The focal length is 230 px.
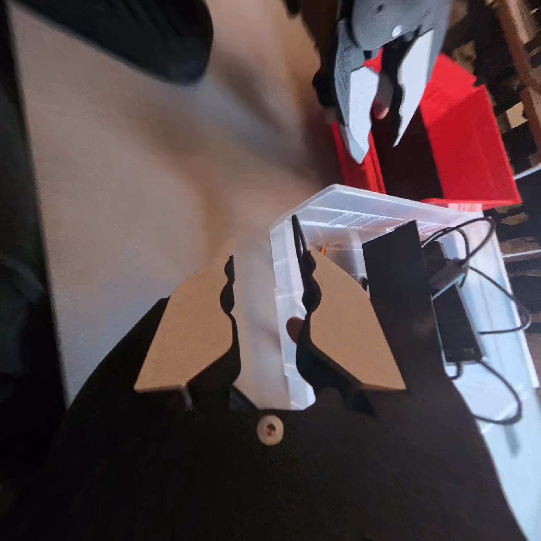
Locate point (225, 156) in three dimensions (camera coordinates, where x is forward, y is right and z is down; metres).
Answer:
(0.247, -0.049, -0.124)

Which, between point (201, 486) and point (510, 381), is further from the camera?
point (510, 381)

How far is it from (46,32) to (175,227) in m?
0.185

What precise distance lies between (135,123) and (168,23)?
0.348ft

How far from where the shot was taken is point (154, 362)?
68 millimetres

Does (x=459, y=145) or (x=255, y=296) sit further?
(x=459, y=145)

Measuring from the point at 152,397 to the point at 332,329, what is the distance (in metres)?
0.057

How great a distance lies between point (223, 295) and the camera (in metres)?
0.096

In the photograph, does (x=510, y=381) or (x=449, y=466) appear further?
(x=510, y=381)

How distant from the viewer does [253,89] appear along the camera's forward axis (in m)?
0.281

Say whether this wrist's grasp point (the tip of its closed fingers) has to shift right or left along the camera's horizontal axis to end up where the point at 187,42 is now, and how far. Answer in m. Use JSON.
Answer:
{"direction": "left", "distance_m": 0.082}

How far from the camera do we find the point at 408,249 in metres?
0.233

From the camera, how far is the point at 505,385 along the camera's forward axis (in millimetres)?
295

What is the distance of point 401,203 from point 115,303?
258mm

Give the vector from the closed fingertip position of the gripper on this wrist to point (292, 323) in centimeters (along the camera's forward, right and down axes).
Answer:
(4.3, 1.9, 5.2)

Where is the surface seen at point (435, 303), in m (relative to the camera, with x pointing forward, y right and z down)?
(0.264, 0.192, 0.039)

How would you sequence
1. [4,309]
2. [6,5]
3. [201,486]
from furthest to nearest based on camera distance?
1. [6,5]
2. [4,309]
3. [201,486]

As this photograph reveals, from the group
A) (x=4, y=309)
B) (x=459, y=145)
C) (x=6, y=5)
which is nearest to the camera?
(x=4, y=309)

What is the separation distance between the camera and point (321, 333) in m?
0.077

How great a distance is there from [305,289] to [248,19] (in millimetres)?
390

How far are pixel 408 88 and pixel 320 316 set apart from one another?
0.248 meters

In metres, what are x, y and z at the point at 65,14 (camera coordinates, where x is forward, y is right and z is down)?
(0.184, -0.166, -0.207)

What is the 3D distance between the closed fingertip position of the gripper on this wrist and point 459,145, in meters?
0.497

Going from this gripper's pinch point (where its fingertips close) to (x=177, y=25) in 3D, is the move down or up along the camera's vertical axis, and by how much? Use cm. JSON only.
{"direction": "up", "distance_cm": 23.1}

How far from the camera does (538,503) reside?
416 millimetres

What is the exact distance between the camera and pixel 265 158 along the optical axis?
0.272 metres

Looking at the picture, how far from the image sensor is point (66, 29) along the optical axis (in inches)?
7.55
